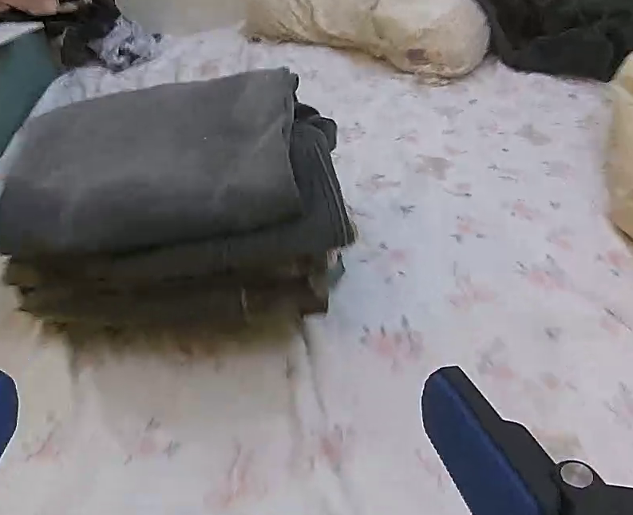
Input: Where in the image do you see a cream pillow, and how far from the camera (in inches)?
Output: (375, 21), 35.6 in
